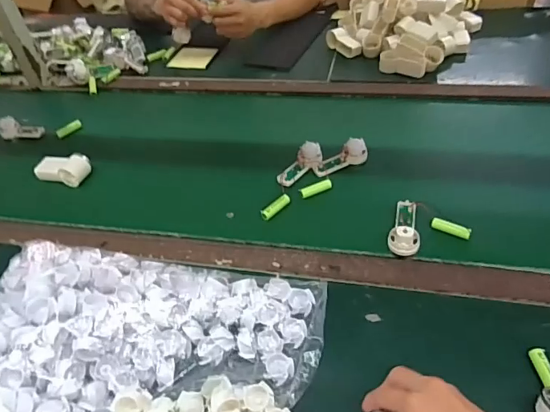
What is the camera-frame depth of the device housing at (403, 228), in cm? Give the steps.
Edges: (403, 200), (403, 256)
Real size across the line of sight ≈ 7.6 cm
Apparent size = 256 - 200 = 56 px
Focal length ≈ 450 px
Distance = focal length · real size / apparent size = 450 · 7.6 / 56 = 61.1 cm
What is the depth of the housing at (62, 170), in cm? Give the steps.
Edges: (39, 161), (90, 173)
Real size across the line of sight ≈ 8.9 cm
Apparent size = √((90 - 39)² + (173 - 161)²) = 52 px
Distance = focal length · real size / apparent size = 450 · 8.9 / 52 = 77.0 cm
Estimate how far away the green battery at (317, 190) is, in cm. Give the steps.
Edges: (301, 194), (331, 182)
Real size across the line of sight ≈ 5.0 cm
Apparent size = √((331 - 301)² + (194 - 182)²) = 32 px
Distance = focal length · real size / apparent size = 450 · 5.0 / 32 = 70.3 cm
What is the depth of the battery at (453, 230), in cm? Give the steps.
Edges: (431, 221), (470, 235)
Real size across the line of sight ≈ 5.6 cm
Apparent size = √((470 - 431)² + (235 - 221)²) = 41 px
Distance = focal length · real size / apparent size = 450 · 5.6 / 41 = 61.5 cm
